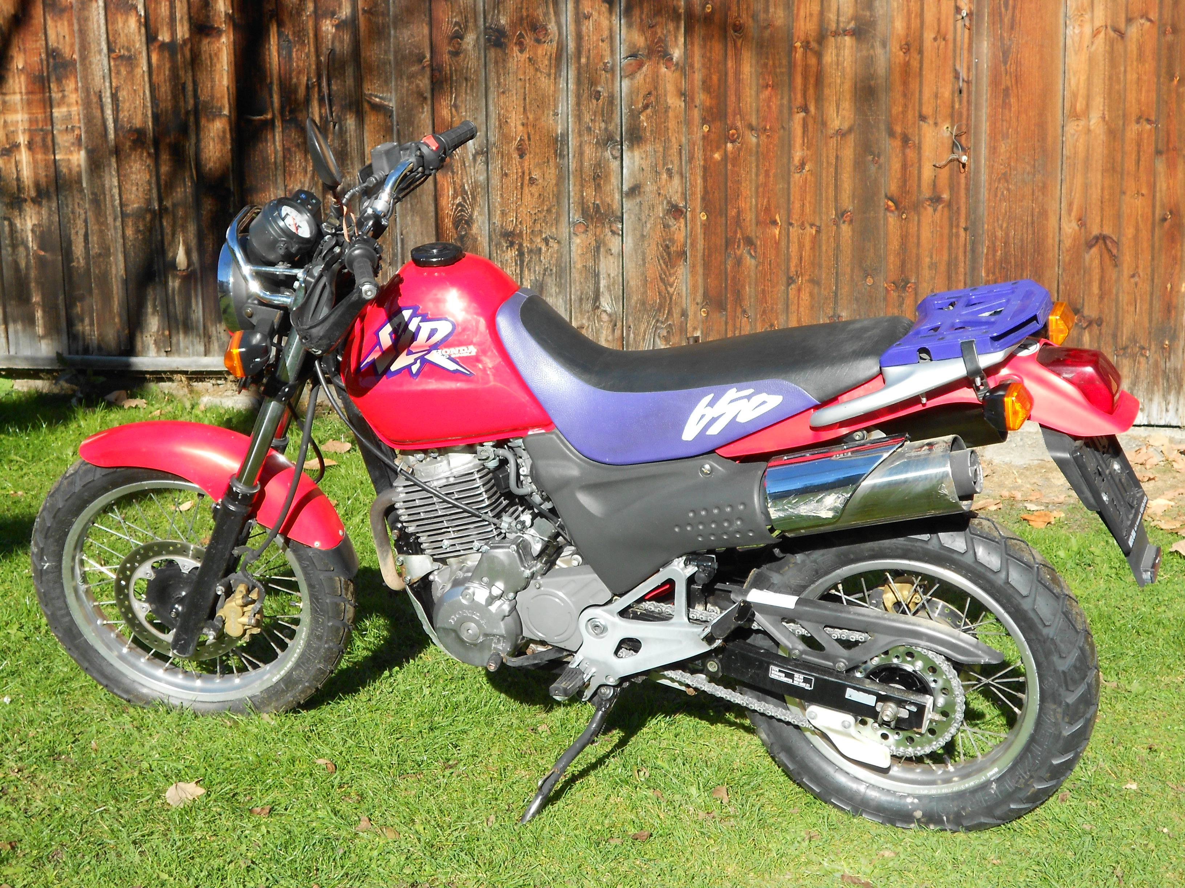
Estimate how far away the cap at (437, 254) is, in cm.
397.9
